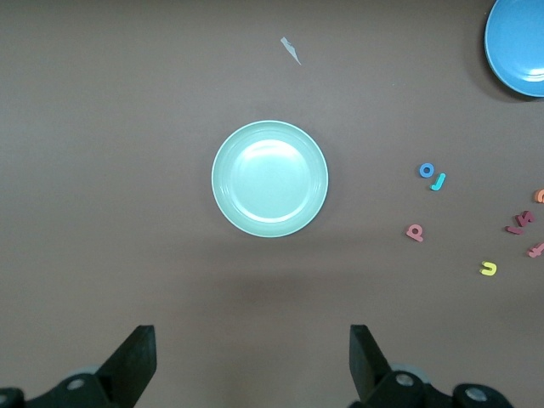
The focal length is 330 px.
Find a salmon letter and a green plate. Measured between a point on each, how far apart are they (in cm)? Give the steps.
Salmon letter: pixel (415, 232), depth ≈ 58.7 cm
Green plate: pixel (269, 178), depth ≈ 57.6 cm
Offset in the image plane ≈ 27.6 cm
Depth offset = 58.7 - 57.6 = 1.1 cm
Distance = sqrt(offset in the image plane^2 + depth offset^2) = sqrt(27.6^2 + 1.1^2) = 27.6 cm
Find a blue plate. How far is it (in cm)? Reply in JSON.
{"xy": [518, 42], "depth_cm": 54.4}
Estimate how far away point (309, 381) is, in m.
0.624
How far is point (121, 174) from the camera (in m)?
0.587
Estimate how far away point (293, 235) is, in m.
0.593
